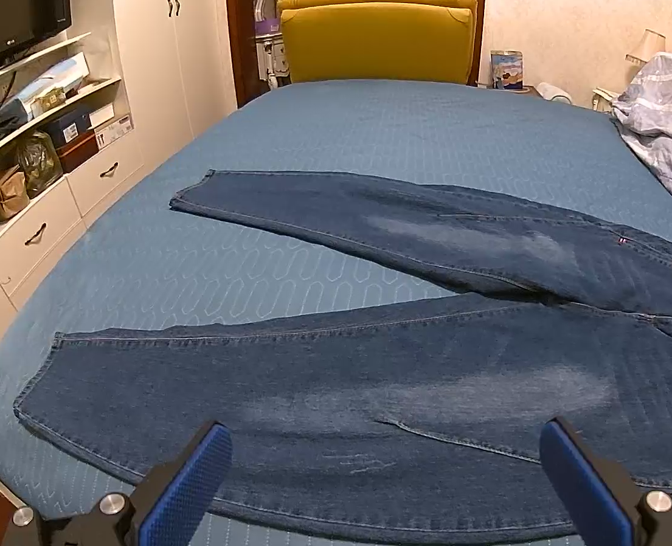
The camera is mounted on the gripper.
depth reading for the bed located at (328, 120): 106.0 cm.
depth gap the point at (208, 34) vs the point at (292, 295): 164.7 cm.
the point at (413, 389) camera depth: 34.3 cm.
